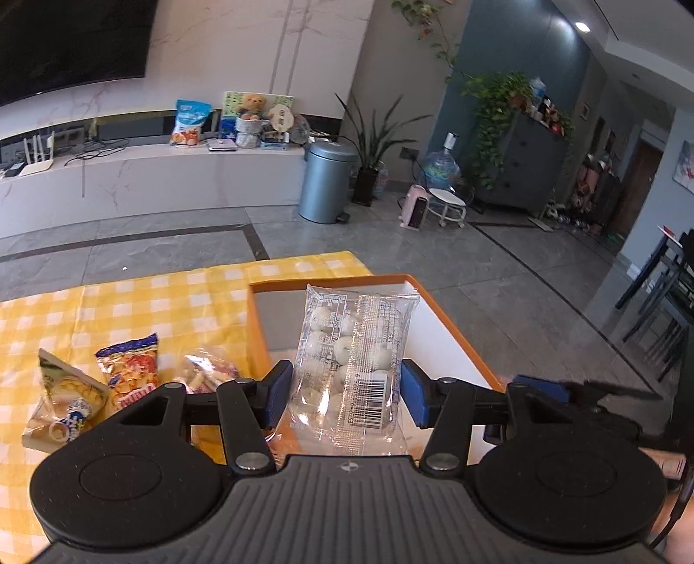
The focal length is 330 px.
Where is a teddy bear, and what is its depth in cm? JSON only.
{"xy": [254, 102], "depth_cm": 144.5}
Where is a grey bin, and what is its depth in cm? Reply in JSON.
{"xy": [331, 161], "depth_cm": 147.1}
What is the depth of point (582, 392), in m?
0.179
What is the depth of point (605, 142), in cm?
331.3
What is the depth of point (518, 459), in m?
0.055
